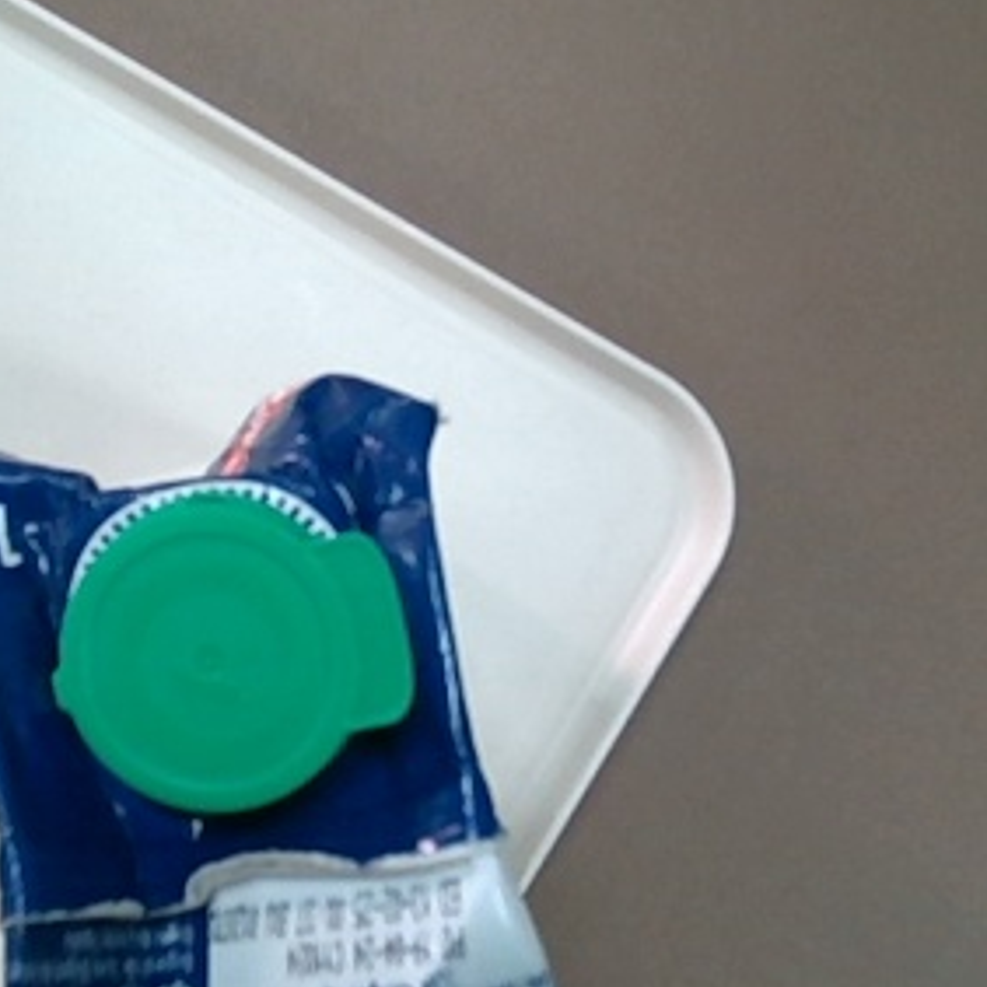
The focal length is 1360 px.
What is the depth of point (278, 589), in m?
0.13
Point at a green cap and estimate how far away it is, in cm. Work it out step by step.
Location: (232, 645)
Opposite edges: (80, 736), (371, 541)
Size in the image = √((371 - 80)² + (736 - 541)²) = 350 px
Actual size ≈ 3.5 cm
Distance = focal length × actual size / size in the image = 1360 × 3.5 / 350 = 13.6 cm
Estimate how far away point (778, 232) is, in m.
0.34
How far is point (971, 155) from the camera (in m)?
0.34
